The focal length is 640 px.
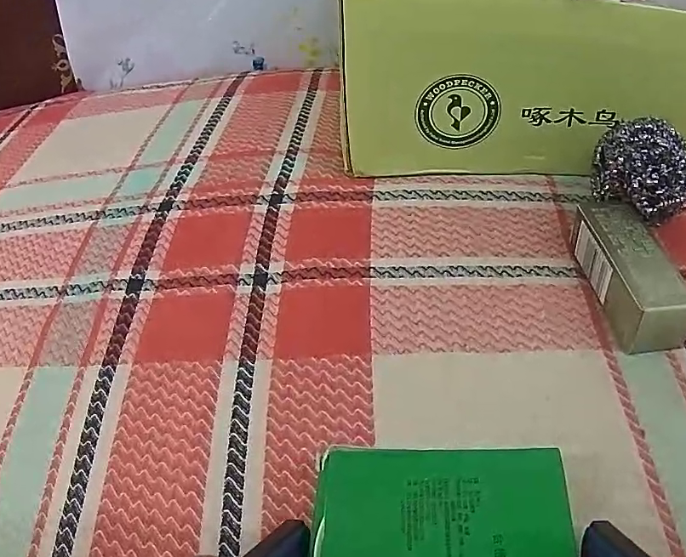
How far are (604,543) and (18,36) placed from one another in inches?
18.67

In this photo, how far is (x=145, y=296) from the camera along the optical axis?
235mm

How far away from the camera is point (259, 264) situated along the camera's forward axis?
0.24 meters

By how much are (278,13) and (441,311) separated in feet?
0.90

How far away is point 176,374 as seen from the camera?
0.20 m

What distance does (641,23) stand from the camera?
0.23 meters

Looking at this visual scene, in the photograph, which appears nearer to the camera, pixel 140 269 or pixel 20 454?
pixel 20 454

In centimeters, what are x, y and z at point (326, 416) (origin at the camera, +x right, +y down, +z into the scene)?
(-0.5, 4.1, 18.8)

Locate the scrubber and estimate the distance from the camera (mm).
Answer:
[645,167], 210 mm

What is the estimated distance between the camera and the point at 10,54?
407 millimetres

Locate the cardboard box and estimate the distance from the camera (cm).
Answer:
(626, 93), 24.9 cm

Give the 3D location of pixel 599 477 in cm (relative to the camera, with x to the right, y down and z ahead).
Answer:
(7.2, 5.5, 16.1)

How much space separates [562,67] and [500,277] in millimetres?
95

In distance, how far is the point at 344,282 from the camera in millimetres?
231

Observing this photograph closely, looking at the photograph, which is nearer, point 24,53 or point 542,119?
point 542,119

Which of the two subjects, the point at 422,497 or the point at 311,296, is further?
the point at 311,296

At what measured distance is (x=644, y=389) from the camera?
18.4 centimetres

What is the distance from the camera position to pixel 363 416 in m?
0.19

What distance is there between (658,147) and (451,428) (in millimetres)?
131
